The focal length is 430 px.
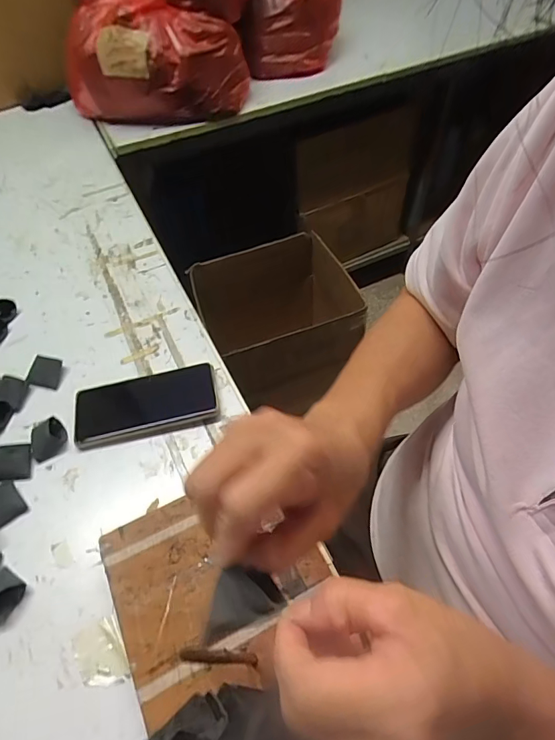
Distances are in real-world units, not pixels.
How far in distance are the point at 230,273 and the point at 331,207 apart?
383mm

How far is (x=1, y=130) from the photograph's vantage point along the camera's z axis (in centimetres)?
89.6

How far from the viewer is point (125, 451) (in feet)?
1.549

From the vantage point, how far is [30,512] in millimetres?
435

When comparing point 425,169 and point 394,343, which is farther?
point 425,169

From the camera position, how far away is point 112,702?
0.341m

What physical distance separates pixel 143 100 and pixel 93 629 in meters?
0.885

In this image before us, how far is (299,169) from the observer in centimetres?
120.6

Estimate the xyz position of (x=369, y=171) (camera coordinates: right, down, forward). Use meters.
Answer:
(0.274, -0.588, 1.278)

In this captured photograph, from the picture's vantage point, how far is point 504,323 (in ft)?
0.809

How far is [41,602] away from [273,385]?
0.750m

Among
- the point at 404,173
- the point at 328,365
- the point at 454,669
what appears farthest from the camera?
the point at 404,173

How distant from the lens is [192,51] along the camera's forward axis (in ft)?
2.573

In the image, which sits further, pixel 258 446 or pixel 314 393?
pixel 314 393

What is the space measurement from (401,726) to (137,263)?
63.9 cm

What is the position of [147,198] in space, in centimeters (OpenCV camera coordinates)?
(-32.3, -42.9, 107.3)

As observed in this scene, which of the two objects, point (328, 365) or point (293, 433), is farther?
point (328, 365)

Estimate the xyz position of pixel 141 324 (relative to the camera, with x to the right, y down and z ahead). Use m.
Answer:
(-0.186, -0.062, 0.588)

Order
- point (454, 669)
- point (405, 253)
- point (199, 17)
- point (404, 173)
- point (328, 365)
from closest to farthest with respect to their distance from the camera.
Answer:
point (454, 669)
point (199, 17)
point (328, 365)
point (404, 173)
point (405, 253)

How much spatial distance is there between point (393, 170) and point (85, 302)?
1074 mm

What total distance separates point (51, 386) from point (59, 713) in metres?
0.331

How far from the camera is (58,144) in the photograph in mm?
847

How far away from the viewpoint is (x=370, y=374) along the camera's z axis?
1.021 ft
